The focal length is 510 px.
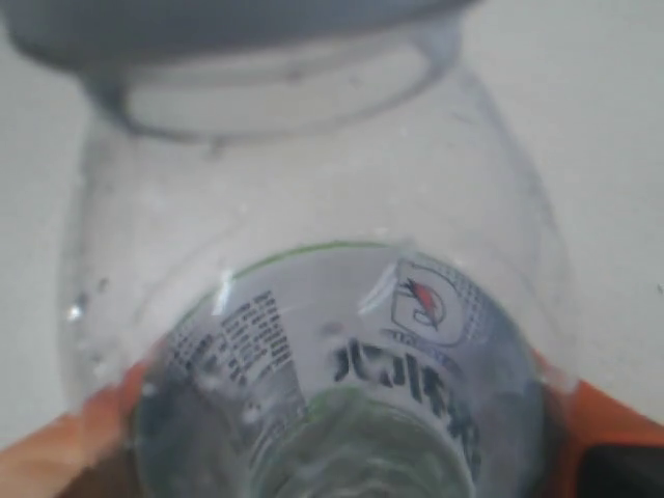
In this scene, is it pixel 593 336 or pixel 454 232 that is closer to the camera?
pixel 593 336

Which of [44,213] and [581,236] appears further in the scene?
[44,213]

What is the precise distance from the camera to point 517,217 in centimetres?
27.9

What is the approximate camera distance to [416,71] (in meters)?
0.356

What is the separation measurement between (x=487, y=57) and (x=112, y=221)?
0.878 feet

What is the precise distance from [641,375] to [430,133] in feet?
0.573

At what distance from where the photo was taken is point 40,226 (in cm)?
31.1

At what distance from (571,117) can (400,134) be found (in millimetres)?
102

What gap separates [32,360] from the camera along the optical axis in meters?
0.260

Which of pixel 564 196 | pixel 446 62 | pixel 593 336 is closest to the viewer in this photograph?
pixel 593 336

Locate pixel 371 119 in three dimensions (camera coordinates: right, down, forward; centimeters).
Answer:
(2.8, -7.2, 34.2)

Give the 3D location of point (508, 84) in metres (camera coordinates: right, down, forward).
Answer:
(0.116, -0.093, 0.334)

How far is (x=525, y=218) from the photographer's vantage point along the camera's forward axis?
277mm

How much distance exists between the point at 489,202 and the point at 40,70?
352mm

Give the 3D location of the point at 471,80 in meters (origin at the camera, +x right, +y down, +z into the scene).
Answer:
(0.093, -0.098, 0.341)

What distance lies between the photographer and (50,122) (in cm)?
36.4

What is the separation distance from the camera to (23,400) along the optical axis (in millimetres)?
249

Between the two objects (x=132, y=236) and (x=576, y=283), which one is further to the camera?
(x=132, y=236)

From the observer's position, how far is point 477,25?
372mm

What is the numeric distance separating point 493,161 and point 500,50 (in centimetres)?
10.1

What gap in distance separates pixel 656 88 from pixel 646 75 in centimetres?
1.3

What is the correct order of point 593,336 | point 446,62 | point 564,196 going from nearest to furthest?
point 593,336 → point 564,196 → point 446,62

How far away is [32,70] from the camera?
40.4cm
